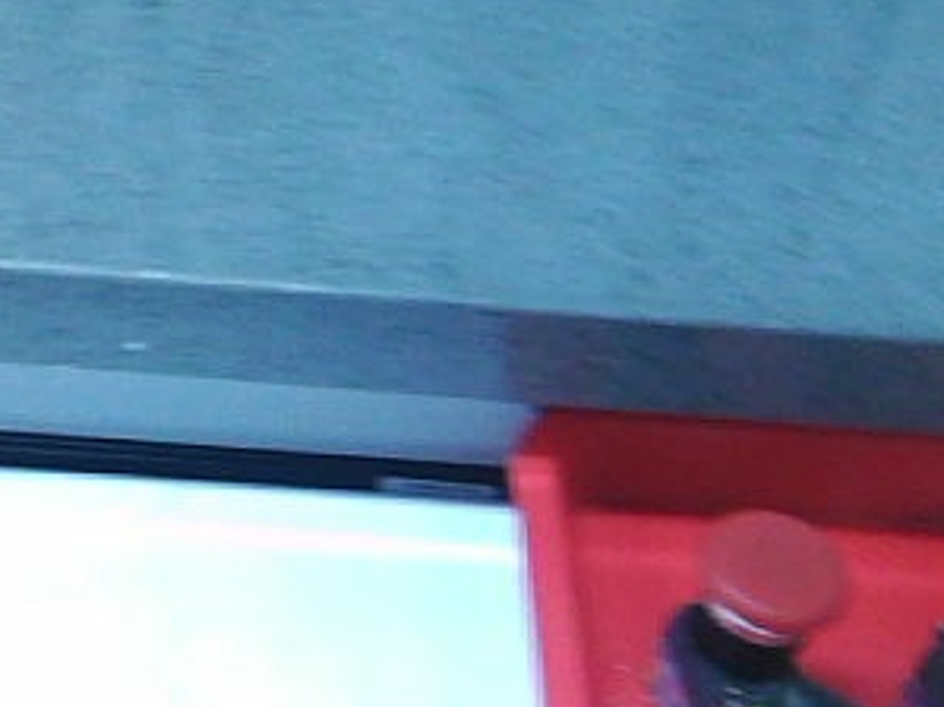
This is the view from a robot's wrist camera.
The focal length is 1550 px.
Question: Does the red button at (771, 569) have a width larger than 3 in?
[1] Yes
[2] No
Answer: [2]

